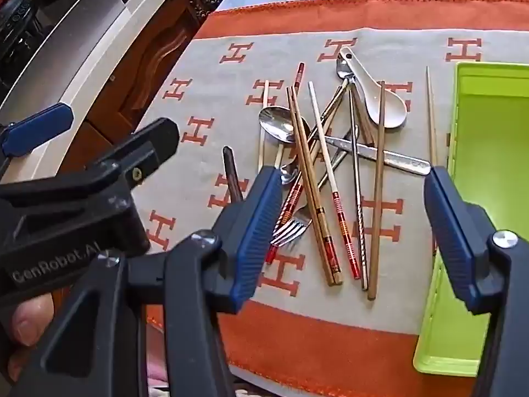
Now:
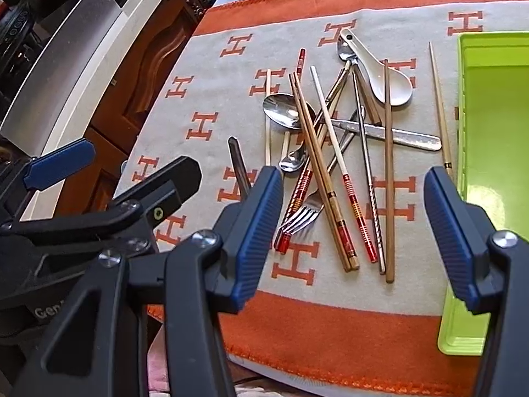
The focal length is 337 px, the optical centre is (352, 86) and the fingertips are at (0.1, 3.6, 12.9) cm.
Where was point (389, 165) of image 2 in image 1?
[378, 186]
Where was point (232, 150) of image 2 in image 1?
[226, 158]
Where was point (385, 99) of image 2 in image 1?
[379, 121]
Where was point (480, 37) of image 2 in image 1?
[477, 66]
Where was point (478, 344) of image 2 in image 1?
[451, 364]
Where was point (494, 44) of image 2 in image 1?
[490, 74]
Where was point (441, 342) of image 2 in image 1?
[416, 360]
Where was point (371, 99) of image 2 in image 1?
[366, 120]
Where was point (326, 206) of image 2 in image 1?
[314, 221]
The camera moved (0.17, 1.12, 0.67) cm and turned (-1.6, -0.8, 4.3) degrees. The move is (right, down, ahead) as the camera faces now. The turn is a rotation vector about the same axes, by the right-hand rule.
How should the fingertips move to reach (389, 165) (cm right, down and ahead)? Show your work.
In image 1: (378, 186)
Lens distortion: small
Corrected for the turn = (378, 186) rotated by (1.6, 0.8, -4.3) degrees = (390, 174)
Parallax in y = 174 − 165 = 9 px, too small to triangulate
Depth by eye ≈ 31.5 cm
Right of the camera ≈ 3.5 cm
Down from the camera ≈ 7.6 cm
Offset = (right, down, depth) − fingertips = (3.5, 7.6, 31.5) − (0.1, 3.6, 12.9) = (3.4, 4.0, 18.6) cm
Would the fingertips close on that exact spot? no
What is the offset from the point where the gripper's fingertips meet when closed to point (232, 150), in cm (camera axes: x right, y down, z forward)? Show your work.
In image 1: (226, 158)
Lens distortion: small
Corrected for the turn = (226, 158) rotated by (1.6, 0.8, -4.3) degrees = (237, 157)
Parallax in y = 157 − 150 = 7 px, too small to triangulate
Depth by eye ≈ 33.5 cm
Right of the camera ≈ -12.7 cm
Down from the camera ≈ 6.8 cm
Offset = (right, down, depth) − fingertips = (-12.7, 6.8, 33.5) − (0.1, 3.6, 12.9) = (-12.8, 3.2, 20.6) cm
Would the fingertips close on that exact spot? no
